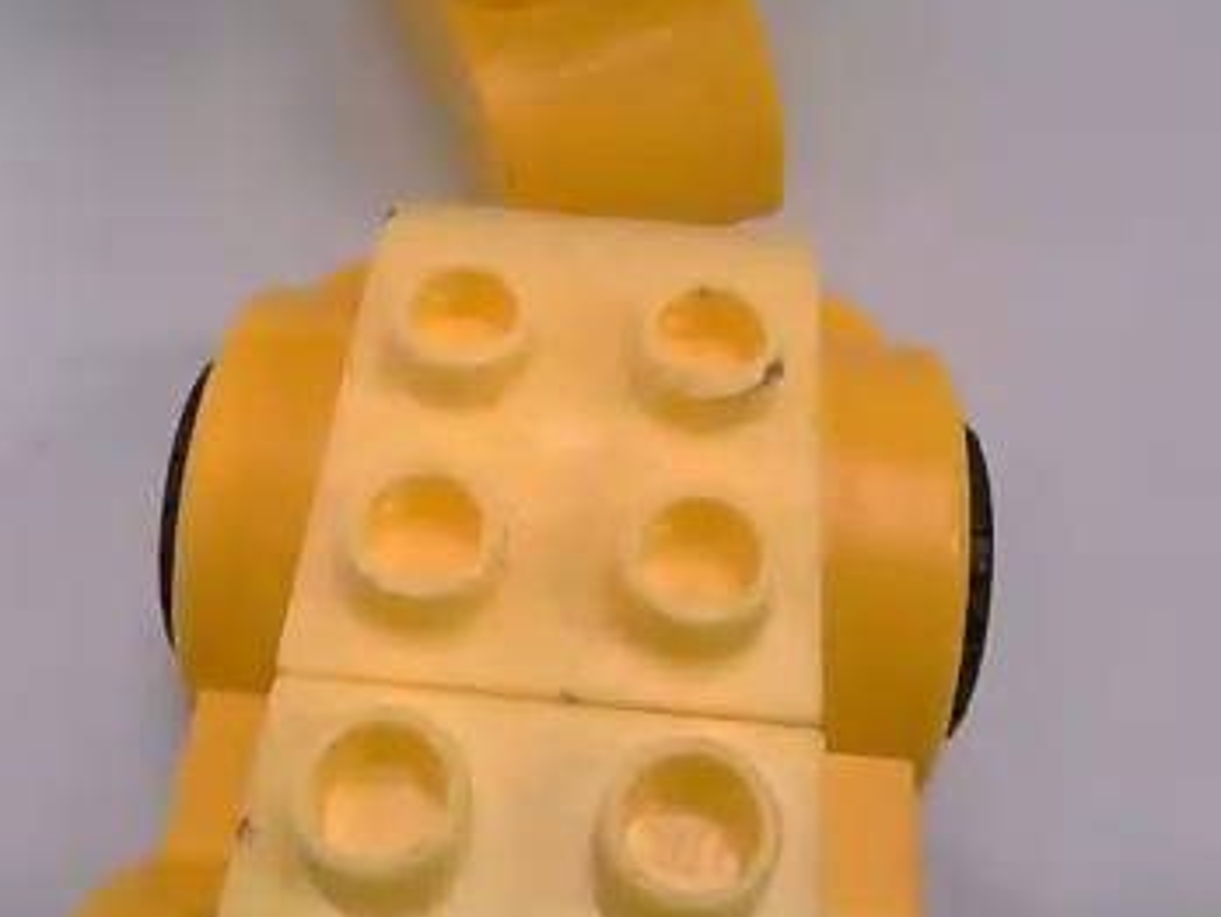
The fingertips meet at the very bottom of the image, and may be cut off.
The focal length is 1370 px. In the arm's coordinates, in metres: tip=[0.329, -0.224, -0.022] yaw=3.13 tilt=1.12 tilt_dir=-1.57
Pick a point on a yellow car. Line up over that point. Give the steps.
Yellow car: at (544, 635)
Where the gripper would land: (596, 894)
Error right in the picture ≈ -0.002 m
Error up in the picture ≈ 0.007 m
Picture right, in the arm's axes = (cos(yaw), sin(yaw)) = (cos(3.13), sin(3.13)) = (-1.000, 0.012)
Picture up, in the arm's axes = (-sin(yaw), cos(yaw)) = (-0.012, -1.000)
Move = error right × picture right + error up × picture up = -0.002 × (-1.000, 0.012) + 0.007 × (-0.012, -1.000) = (0.002, -0.007) m
Goal = tip + move = (0.329, -0.224) + (0.002, -0.007) = (0.331, -0.231) m
Distance to move = √(0.002² + (-0.007)²) = 0.007 m
Lined up before moving (within 0.02 m)? 0.007 < 0.02, so yes
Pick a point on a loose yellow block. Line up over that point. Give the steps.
Loose yellow block: at (631, 110)
Where the gripper would land: (596, 894)
Error right in the picture ≈ 0.004 m
Error up in the picture ≈ 0.076 m
Picture right, in the arm's axes = (cos(yaw), sin(yaw)) = (cos(3.13), sin(3.13)) = (-1.000, 0.012)
Picture up, in the arm's axes = (-sin(yaw), cos(yaw)) = (-0.012, -1.000)
Move = error right × picture right + error up × picture up = 0.004 × (-1.000, 0.012) + 0.076 × (-0.012, -1.000) = (-0.005, -0.076) m
Goal = tip + move = (0.329, -0.224) + (-0.005, -0.076) = (0.324, -0.300) m
Distance to move = √((-0.005)² + (-0.076)²) = 0.076 m
Lined up before moving (within 0.02 m)? 0.076 ≥ 0.02, so no
